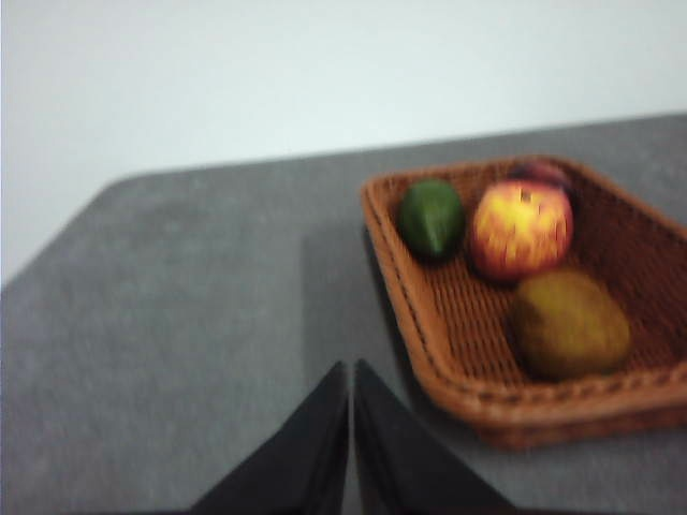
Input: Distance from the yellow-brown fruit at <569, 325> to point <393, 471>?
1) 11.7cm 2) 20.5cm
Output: 2)
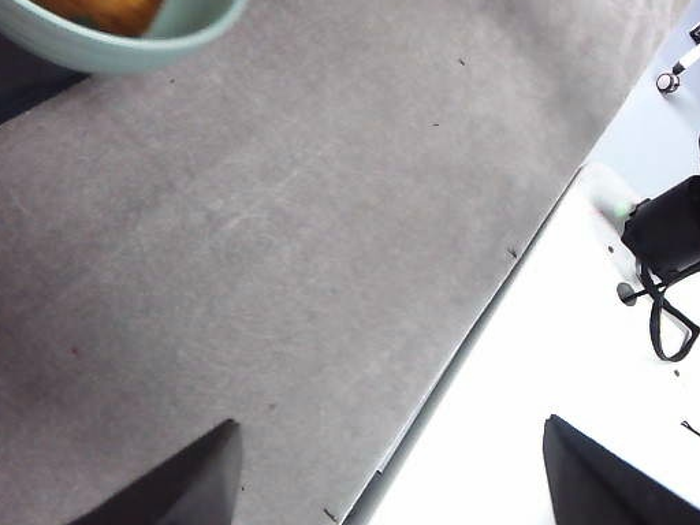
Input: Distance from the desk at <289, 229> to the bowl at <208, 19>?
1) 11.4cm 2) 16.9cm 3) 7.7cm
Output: 1)
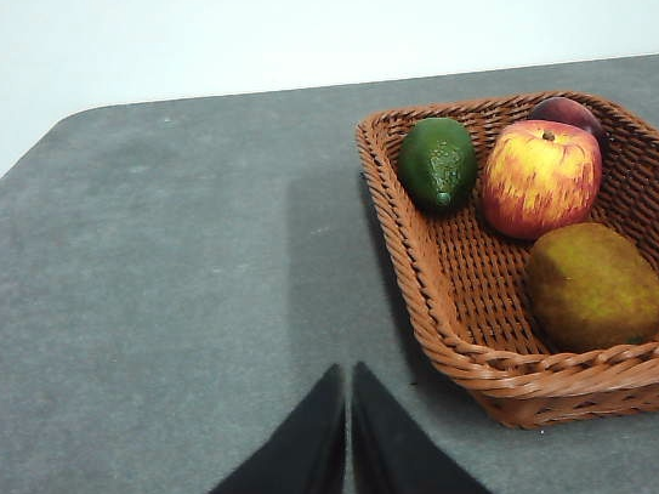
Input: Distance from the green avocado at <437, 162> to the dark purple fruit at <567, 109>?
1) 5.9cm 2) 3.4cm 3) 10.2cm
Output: 3)
